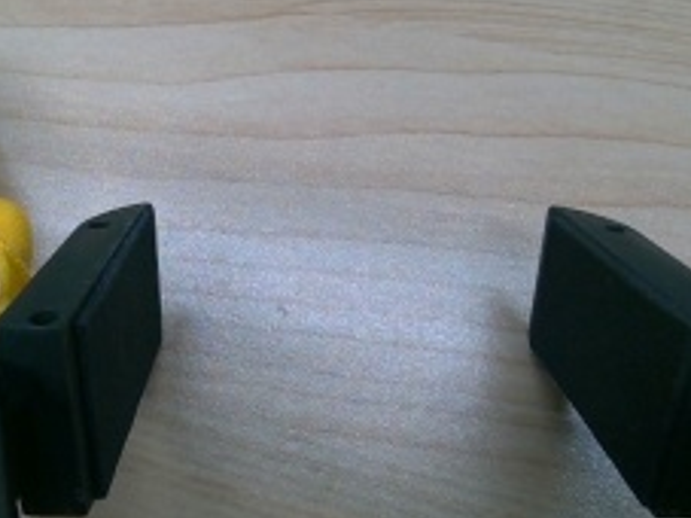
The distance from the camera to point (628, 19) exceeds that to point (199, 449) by 4.6 cm.
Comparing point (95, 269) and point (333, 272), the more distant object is point (333, 272).
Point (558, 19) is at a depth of 14.5 cm.
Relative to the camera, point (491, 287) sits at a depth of 11.6 cm.
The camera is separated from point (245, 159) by 12.3 cm.
